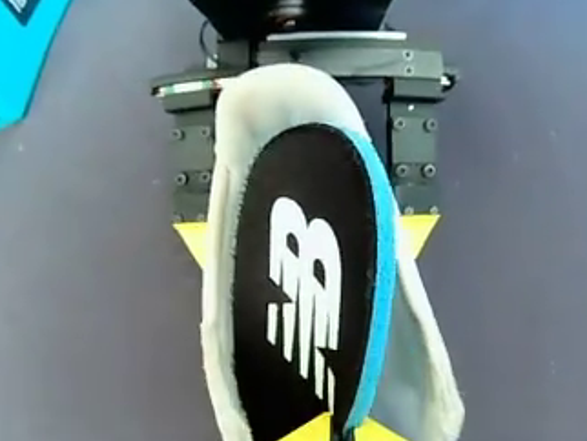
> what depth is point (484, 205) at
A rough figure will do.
21 cm from the camera.
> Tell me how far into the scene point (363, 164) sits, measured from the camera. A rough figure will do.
I'd say 10 cm.
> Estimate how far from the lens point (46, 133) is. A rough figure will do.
27 cm.
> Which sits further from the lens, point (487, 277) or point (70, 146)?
Probably point (70, 146).
